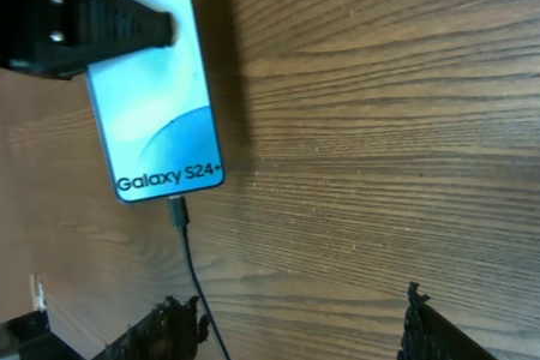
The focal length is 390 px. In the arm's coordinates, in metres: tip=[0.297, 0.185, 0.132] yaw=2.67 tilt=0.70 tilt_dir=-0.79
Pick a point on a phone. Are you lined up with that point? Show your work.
Phone: at (148, 89)
Going straight down, the gripper lands at: (476, 197)
Error right in the image ≈ -0.194 m
Error up in the image ≈ 0.056 m
Image right, in the arm's axes = (cos(yaw), sin(yaw)) = (cos(2.67), sin(2.67)) = (-0.891, 0.454)
Image up, in the arm's axes = (-sin(yaw), cos(yaw)) = (-0.454, -0.891)
Move = error right * image right + error up * image up = -0.194 * (-0.891, 0.454) + 0.056 * (-0.454, -0.891) = (0.147, -0.138) m
Target = tip + move = (0.297, 0.185) + (0.147, -0.138) = (0.444, 0.047) m
Length of the move = sqrt(0.147^2 + (-0.138)^2) = 0.202 m
Lined up (within 0.02 m)? 0.202 >= 0.02, so no
